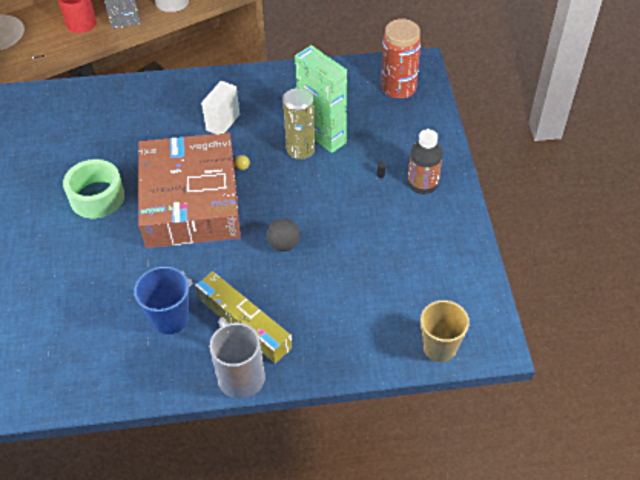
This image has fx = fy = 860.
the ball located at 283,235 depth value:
1.4 metres
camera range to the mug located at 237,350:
1.3 metres
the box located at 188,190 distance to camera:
1.5 metres
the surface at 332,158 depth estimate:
1.6 metres
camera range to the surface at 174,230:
1.5 metres
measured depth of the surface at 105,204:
1.5 metres
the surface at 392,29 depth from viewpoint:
1.6 metres
